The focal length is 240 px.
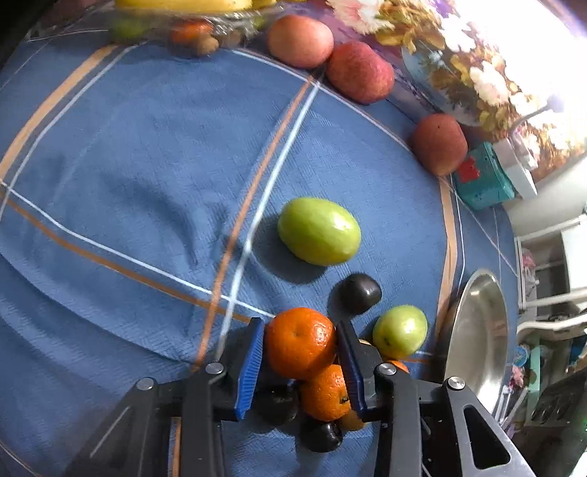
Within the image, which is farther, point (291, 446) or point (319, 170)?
point (319, 170)

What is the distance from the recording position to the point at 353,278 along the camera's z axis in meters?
0.148

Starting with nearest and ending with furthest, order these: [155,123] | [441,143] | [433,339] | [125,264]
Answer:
[125,264] < [155,123] < [433,339] < [441,143]

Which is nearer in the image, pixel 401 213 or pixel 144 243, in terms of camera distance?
pixel 144 243

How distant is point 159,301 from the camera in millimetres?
108

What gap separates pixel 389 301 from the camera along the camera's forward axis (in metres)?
0.171

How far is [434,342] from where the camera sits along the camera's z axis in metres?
0.183

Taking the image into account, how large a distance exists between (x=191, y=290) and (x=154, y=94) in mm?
152

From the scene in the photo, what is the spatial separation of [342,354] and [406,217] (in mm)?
153

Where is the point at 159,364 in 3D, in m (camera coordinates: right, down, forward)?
(-0.072, 0.065, 0.098)

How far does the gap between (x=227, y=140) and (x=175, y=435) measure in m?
0.189

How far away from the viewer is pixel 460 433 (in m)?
0.037

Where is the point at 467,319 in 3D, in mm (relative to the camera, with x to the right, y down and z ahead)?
(218, 95, 224)

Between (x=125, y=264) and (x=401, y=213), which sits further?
(x=401, y=213)

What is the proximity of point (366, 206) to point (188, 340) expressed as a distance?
16.0cm

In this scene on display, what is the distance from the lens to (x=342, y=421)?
115 millimetres

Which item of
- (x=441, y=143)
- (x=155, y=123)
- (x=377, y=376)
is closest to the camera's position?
(x=377, y=376)

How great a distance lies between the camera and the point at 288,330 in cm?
10.7

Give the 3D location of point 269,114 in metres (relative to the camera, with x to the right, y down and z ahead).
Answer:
(-0.020, -0.100, 0.171)

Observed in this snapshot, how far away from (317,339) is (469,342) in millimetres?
257

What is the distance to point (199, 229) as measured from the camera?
0.128 m

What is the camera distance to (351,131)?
206 millimetres

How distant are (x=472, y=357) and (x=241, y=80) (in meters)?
0.412
